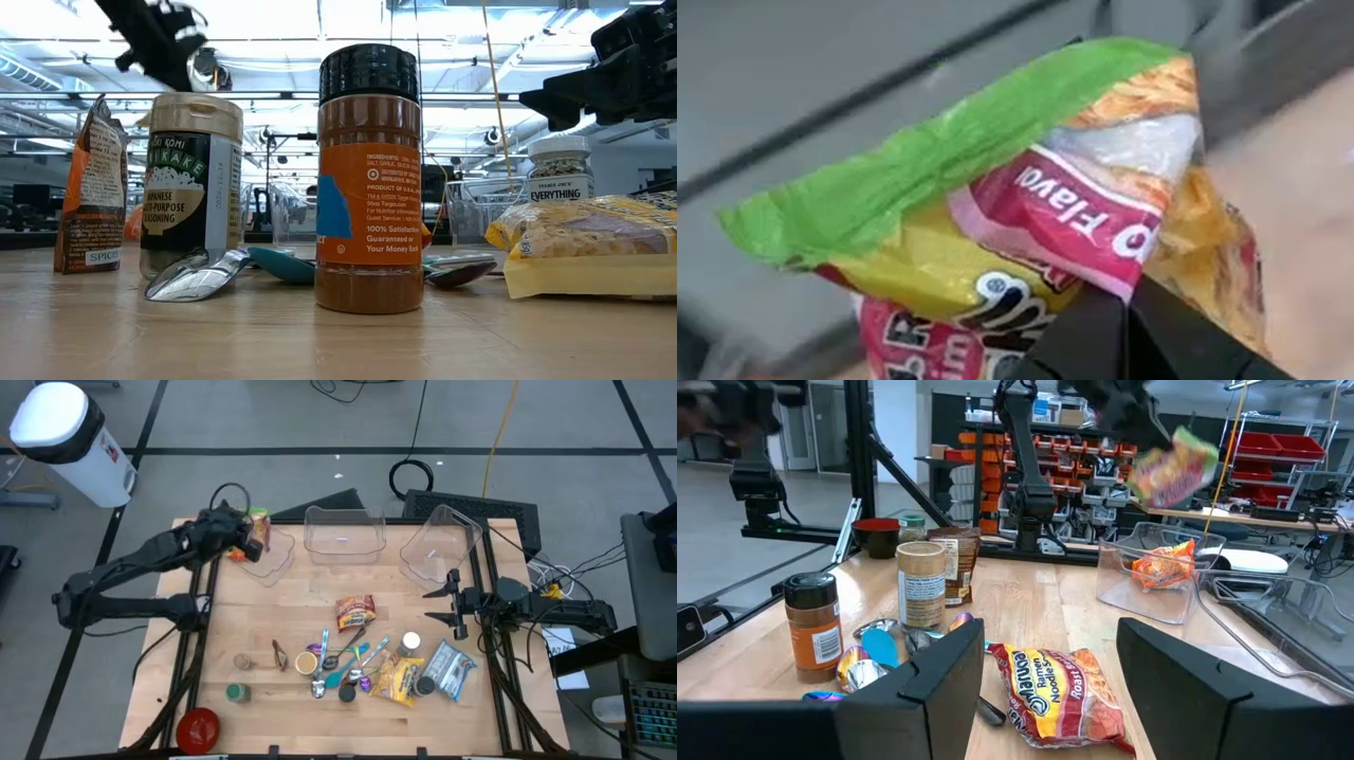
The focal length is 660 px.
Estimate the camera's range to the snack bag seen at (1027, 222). 105 mm
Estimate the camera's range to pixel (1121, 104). 114 mm
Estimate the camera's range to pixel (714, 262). 1575 mm
